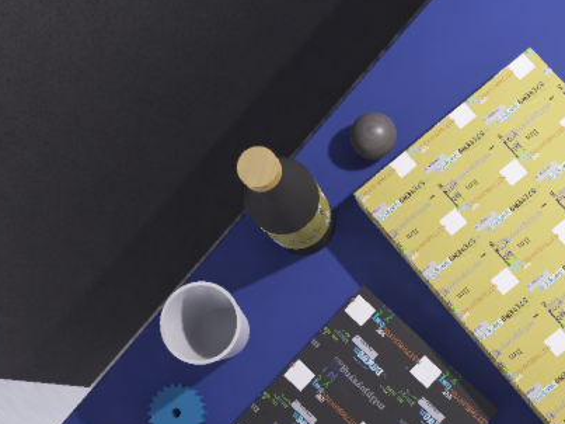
Q: which one is more distant the box @ [555, 250] or the spot at pixel [93, 357]
A: the spot at pixel [93, 357]
Q: does the spot at pixel [424, 209] sit further than 220 cm away from the lens
True or false?
A: false
Q: Work out how far the spot at pixel [168, 193] is from the camera's viewpoint. Use centimetres.
A: 153.1 cm
Q: The spot at pixel [539, 187] — depth? Use centimetres.
A: 92.9 cm
